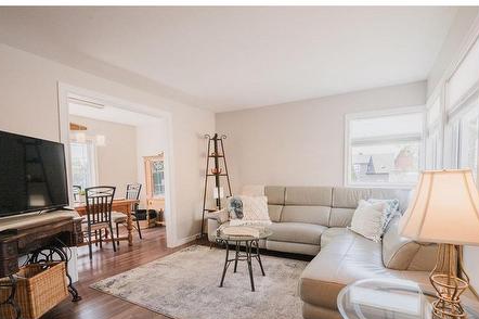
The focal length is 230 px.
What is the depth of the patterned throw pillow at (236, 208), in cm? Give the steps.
Edges: (235, 196), (236, 219)
True span ≈ 36.3 cm
Span in the image = √((236 − 235)² + (219 − 196)²) = 23 px
Distance from the camera = focal length × true span / span in the image = 230 × 36.3 / 23 = 363.0 cm
